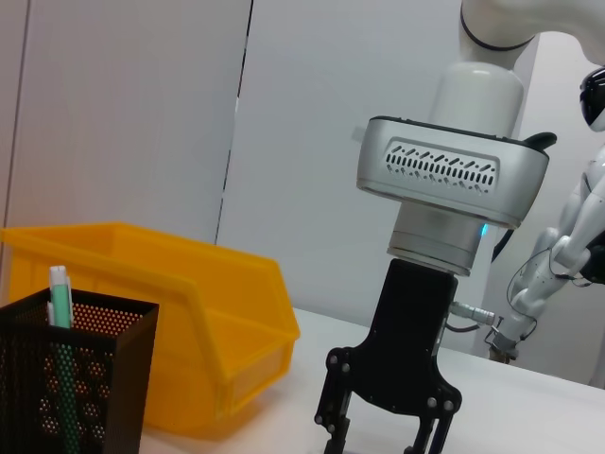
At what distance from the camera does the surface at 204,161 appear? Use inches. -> 32
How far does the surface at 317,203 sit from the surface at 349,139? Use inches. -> 4
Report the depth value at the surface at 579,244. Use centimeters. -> 172
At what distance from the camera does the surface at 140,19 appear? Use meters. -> 0.62
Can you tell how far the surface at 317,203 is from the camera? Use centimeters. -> 84
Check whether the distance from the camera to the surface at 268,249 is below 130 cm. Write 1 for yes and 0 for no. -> 1
